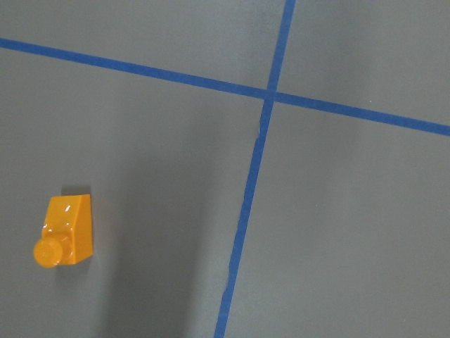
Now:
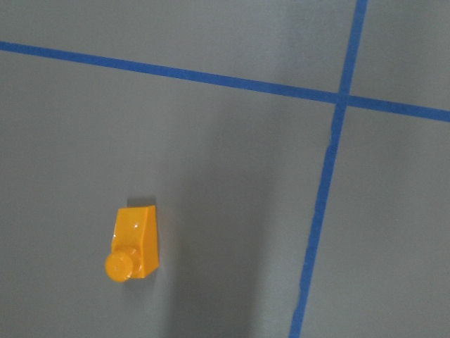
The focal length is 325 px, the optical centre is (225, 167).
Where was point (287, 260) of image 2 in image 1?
[218, 246]
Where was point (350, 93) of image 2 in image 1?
[277, 90]
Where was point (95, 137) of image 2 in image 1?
[29, 125]
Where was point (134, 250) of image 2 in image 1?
[65, 237]
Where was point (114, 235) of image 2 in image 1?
[46, 222]
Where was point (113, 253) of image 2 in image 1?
[43, 239]
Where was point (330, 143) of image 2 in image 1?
[259, 136]
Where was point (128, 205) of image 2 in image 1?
[62, 193]
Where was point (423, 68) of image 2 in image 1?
[341, 70]
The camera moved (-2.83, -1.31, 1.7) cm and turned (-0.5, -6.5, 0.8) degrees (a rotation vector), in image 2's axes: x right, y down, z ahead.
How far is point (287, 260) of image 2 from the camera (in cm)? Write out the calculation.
Same point in image 1: (218, 246)
Lens distortion: small
Without the rotation = (218, 246) rotated by (0.5, 6.5, -0.8) degrees = (256, 243)
Shift in x = 256 - 287 = -31 px
Pixels from centre = 256 - 225 = 31 px
Depth = (focal length * move right - pixels from centre * move ahead) / shift = (325 * (-2.83) - 31 * 1.7) / (-31) = (-919.75 - 52.7) / (-31) = -972.45 / (-31) = 31.4 cm
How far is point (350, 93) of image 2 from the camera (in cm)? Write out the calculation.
Same point in image 1: (277, 90)
Lens distortion: small
Without the rotation = (277, 90) rotated by (0.5, 6.5, -0.8) degrees = (315, 84)
Shift in x = 315 - 350 = -35 px
Pixels from centre = 315 - 225 = 90 px
Depth = (focal length * move right - pixels from centre * move ahead) / shift = (325 * (-2.83) - 90 * 1.7) / (-35) = (-919.75 - 153) / (-35) = -1072.75 / (-35) = 30.6 cm
